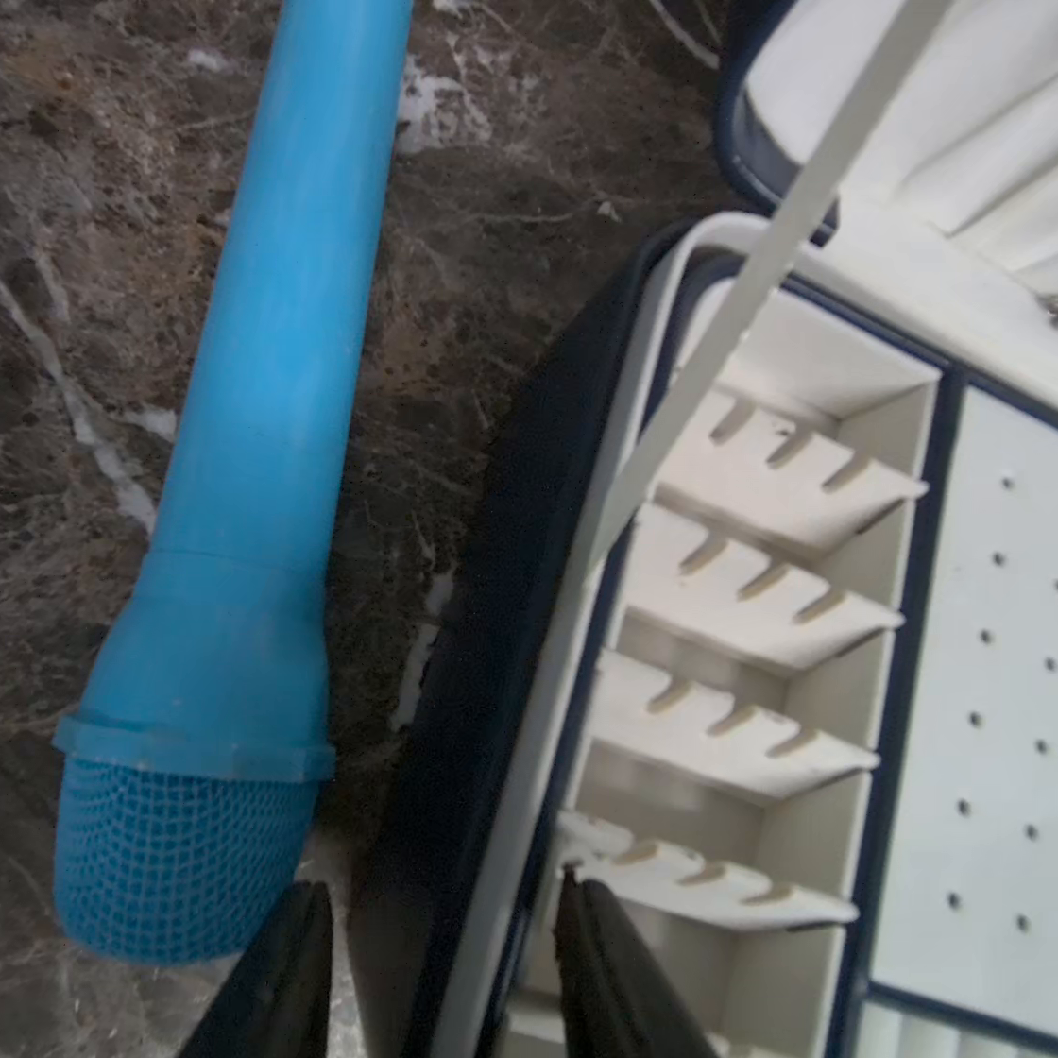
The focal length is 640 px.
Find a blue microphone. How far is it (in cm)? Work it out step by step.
Position in the image: (257, 493)
Edges: (129, 960), (390, 128)
Apparent size = √((390 − 129)² + (960 − 128)²) = 872 px
Real size ≈ 16.6 cm
Depth = focal length × real size ÷ apparent size = 640 × 16.6 ÷ 872 = 12.2 cm
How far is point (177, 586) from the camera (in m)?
0.112
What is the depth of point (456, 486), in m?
0.168
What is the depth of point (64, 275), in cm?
15.1
